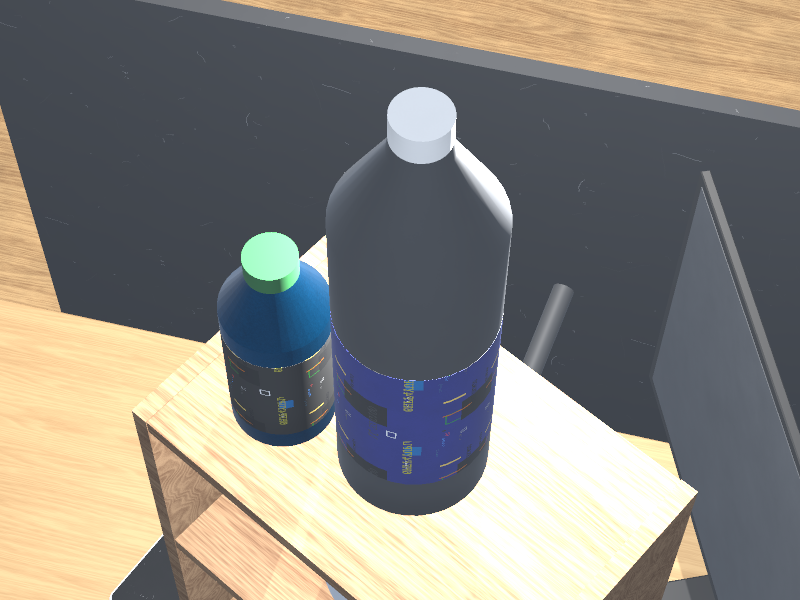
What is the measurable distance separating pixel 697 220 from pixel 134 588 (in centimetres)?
65.7

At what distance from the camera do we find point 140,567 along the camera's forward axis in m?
1.701

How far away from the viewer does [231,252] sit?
2.034 metres

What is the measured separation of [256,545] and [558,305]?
26.95 inches

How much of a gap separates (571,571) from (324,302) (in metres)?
0.207

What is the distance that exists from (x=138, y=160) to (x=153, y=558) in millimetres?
458

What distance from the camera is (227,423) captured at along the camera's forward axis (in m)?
1.035

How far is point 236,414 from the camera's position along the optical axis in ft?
3.365

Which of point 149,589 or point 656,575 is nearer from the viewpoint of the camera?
point 656,575

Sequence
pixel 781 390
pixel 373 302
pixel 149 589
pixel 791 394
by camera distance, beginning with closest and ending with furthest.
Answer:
1. pixel 373 302
2. pixel 781 390
3. pixel 149 589
4. pixel 791 394

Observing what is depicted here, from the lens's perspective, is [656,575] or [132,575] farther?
[132,575]

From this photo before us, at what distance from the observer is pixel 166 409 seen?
40.93 inches

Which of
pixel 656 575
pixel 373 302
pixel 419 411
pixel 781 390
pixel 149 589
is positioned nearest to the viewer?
pixel 373 302

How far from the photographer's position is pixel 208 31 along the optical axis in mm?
1707

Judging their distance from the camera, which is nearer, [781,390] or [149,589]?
[781,390]

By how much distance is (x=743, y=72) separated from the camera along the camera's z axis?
9.837ft

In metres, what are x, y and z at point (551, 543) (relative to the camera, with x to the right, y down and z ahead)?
(0.085, 0.137, 0.996)

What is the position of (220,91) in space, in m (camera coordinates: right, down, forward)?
(-0.181, -0.210, 1.782)

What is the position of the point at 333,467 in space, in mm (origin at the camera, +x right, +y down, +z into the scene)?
(-38, 97, 1020)

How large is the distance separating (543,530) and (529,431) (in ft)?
0.208

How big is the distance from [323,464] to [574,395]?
112.6cm

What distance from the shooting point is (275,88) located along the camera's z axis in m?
1.757

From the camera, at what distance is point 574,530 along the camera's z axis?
100.0 cm
